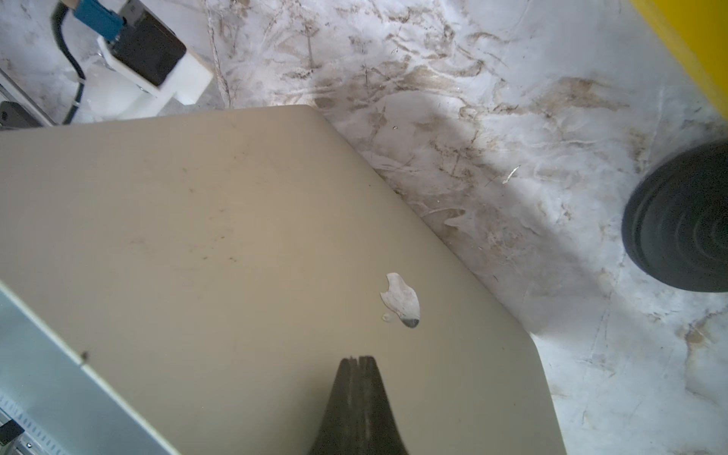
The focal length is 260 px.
How far away from the viewer does pixel (455, 101) sit? Use inches. Roughly is fine. Reply in plain English.
The z-distance from the camera to pixel (455, 101) is 9 inches.
Is it the case that pixel (337, 392) is closer to the camera than pixel (648, 167)? (Y/N)
Y
Camera-to-pixel (473, 246) range? Use inches. Roughly is fine. Reply in plain English.
The photo places pixel (473, 246) at a depth of 10 inches.
Estimate how far from the lens pixel (620, 269) is. Use inches. Roughly is fine. Reply in plain English.
Along the camera's viewing axis, pixel (620, 269) is 9 inches out.
What's the length of the vector from pixel (473, 246) to pixel (455, 101)? Use inches. Roughly is fine. Reply in plain English.
The Euclidean distance from pixel (473, 246) to pixel (455, 101) measures 5 inches.
camera to pixel (651, 300) distance pls
Use inches. Roughly is fine. Reply in plain English.
The depth at pixel (651, 300) is 9 inches.
What is the distance between pixel (188, 252) and pixel (648, 167), measured point to point? Use inches. Roughly is fine. Reply in plain English.
Measured point to point, pixel (188, 252) and pixel (648, 167) are 13 inches apart.
